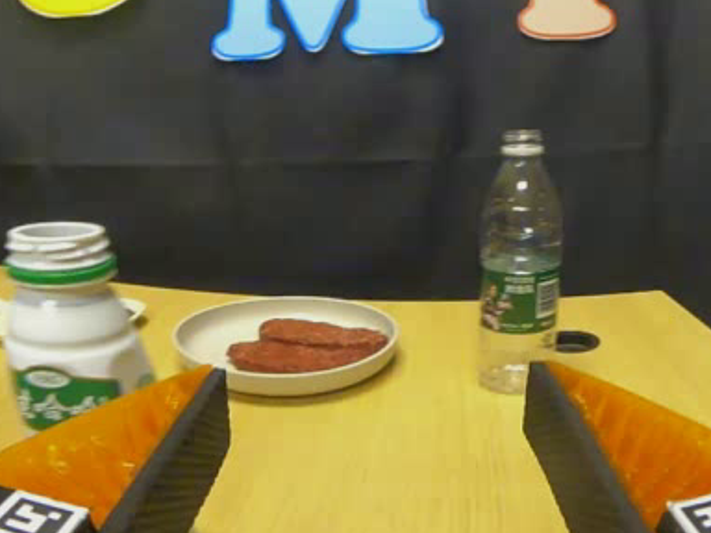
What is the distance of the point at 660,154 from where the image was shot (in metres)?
0.820

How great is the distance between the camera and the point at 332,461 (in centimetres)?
37.0

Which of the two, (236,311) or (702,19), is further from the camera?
(702,19)

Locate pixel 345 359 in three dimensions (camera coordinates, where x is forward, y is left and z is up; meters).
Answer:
(0.498, 0.009, -0.090)

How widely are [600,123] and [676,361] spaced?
0.497 metres

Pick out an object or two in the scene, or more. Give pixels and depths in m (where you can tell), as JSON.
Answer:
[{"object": "plate", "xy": [287, 345], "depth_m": 0.535}, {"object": "clear water bottle", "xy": [517, 261]}, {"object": "white juice bottle", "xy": [65, 334], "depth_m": 0.181}]

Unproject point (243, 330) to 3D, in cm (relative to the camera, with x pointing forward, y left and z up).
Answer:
(58.7, 10.8, -7.4)

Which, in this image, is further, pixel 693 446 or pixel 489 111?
pixel 489 111

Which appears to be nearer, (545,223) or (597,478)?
(597,478)

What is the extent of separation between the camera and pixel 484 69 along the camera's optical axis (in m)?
0.814

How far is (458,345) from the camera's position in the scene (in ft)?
1.880

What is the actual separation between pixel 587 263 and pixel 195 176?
605 millimetres

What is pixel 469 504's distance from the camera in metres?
0.312

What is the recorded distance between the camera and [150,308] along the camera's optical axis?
2.181ft

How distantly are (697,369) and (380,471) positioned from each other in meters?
0.280

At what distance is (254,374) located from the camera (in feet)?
1.461

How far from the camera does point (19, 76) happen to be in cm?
86.6

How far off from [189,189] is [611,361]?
2.137ft
